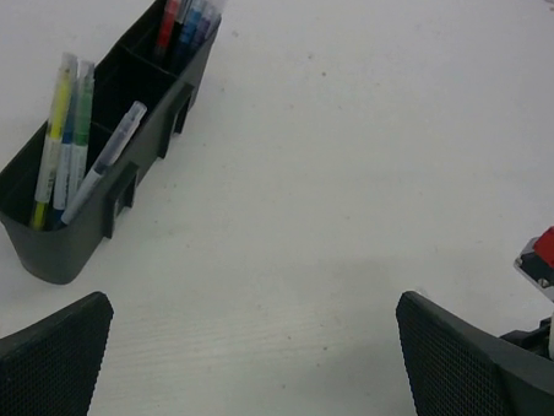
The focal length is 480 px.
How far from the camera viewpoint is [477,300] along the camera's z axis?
47.8 centimetres

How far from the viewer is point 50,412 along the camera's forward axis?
0.10 meters

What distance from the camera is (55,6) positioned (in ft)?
1.55

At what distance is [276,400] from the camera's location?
0.36 meters

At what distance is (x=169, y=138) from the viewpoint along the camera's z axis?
409 millimetres

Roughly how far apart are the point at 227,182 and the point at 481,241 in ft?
0.93

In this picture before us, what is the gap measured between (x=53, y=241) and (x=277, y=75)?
32.6 cm

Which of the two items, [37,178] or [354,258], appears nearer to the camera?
[37,178]

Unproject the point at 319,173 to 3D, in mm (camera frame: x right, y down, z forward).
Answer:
(42, -34, 485)

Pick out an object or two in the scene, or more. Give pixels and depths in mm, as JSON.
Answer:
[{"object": "tray", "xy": [59, 253], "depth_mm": 300}]

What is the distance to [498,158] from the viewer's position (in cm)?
59.0

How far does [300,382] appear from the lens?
378mm

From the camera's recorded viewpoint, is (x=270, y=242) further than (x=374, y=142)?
No

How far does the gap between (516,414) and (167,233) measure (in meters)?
0.35

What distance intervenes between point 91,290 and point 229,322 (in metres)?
0.11

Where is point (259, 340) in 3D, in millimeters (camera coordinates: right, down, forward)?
(-15, 108, 384)

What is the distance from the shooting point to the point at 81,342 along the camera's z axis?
12.2cm
